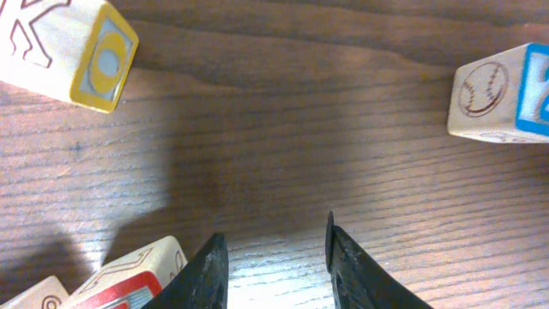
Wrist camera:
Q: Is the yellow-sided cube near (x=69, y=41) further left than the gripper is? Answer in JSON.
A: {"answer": true}
